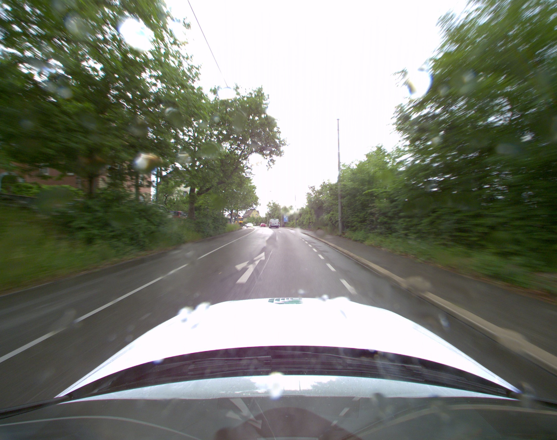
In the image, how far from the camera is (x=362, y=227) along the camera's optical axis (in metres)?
14.2

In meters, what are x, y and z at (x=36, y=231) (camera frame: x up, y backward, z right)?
(-0.45, -7.37, -8.70)

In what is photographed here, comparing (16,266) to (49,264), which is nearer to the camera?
(16,266)

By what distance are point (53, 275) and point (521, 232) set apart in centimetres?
1213

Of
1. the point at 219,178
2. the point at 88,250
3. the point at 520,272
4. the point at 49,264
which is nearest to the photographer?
the point at 520,272

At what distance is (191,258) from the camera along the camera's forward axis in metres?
8.76

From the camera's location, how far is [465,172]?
6.10 meters

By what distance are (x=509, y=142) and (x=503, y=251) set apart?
2.75m

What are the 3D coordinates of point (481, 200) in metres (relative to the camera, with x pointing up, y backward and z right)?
(0.47, -5.58, 5.34)

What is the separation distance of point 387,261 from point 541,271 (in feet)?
10.4

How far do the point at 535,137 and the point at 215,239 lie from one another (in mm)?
18789

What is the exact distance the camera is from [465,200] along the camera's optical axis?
5.89 m

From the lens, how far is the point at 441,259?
6.17 meters

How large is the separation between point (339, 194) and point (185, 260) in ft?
43.2

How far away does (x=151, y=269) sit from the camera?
7.00 meters

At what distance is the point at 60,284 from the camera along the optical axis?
5967 millimetres

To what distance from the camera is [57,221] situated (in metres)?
8.90

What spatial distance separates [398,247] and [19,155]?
15.7 m

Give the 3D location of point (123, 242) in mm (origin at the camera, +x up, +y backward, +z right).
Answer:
(-1068, -9578, -7306)

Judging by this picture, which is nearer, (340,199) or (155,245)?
(155,245)

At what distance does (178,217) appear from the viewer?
1837 centimetres

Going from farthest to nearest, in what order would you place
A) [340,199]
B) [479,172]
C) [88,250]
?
[340,199], [88,250], [479,172]

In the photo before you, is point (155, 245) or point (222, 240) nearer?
point (155, 245)
